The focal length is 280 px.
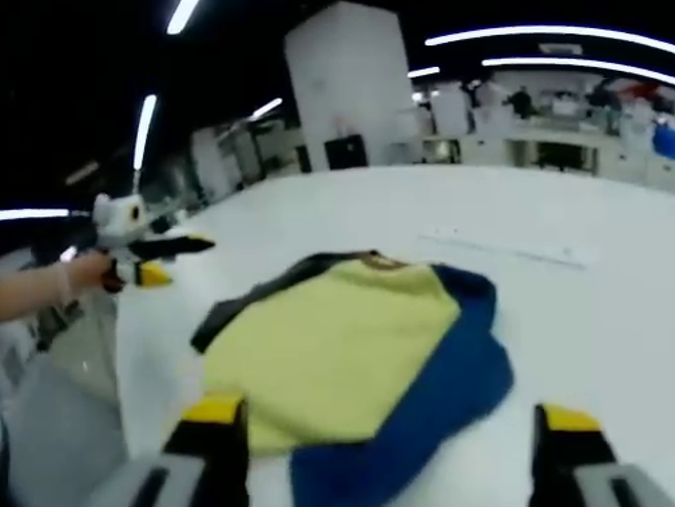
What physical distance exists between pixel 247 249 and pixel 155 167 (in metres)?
5.28

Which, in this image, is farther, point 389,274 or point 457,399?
point 389,274

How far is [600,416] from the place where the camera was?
0.12 meters

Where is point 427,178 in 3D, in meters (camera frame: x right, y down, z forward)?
(0.296, -0.259, 0.894)

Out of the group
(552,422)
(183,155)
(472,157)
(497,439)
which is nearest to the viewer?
(552,422)

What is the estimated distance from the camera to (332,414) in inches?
7.84

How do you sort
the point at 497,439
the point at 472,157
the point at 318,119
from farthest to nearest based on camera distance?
the point at 318,119, the point at 472,157, the point at 497,439

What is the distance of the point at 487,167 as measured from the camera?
0.89 meters

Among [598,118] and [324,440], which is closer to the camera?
[324,440]

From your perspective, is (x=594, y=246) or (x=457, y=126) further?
(x=457, y=126)

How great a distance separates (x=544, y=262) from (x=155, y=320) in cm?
71.5

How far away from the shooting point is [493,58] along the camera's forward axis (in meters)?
4.09

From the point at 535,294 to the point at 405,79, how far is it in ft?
11.60

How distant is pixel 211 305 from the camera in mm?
474

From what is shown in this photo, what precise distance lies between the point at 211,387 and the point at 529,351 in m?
0.30

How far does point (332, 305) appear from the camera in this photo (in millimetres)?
364

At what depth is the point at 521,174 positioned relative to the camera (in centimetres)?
74.8

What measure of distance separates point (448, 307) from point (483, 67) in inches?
239.34

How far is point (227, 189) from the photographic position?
17.803 feet

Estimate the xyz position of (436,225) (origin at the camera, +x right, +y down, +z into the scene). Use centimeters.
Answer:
(19.3, -5.7, 52.6)

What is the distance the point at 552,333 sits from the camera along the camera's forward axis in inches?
8.48

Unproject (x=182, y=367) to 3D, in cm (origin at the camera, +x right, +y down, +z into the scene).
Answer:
(-22.9, 15.4, 33.4)

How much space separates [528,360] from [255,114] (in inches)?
229.70
